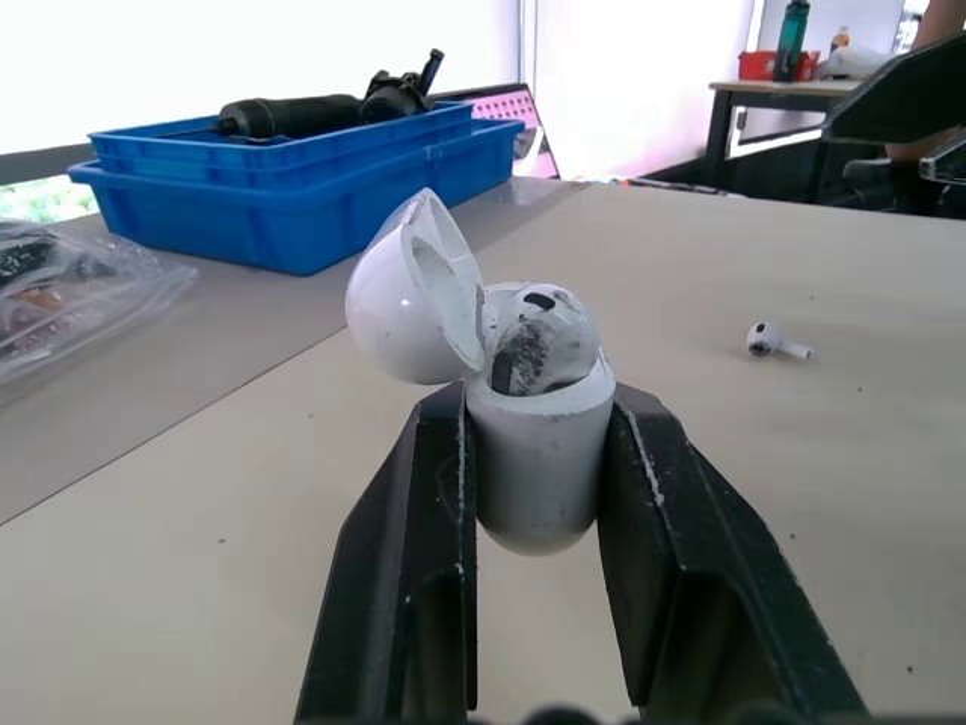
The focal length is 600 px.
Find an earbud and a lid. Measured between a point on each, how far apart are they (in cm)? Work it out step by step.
Earbud: at (545, 348), depth ≈ 7.3 cm
Lid: at (414, 295), depth ≈ 6.7 cm
Difference in the image plane ≈ 1.6 cm
Depth difference = 7.3 - 6.7 = 0.6 cm
Distance = sqrt(difference in the image plane^2 + depth difference^2) = sqrt(1.6^2 + 0.6^2) = 1.7 cm
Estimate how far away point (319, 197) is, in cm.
38.2
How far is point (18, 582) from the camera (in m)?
0.174
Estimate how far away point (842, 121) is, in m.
0.207
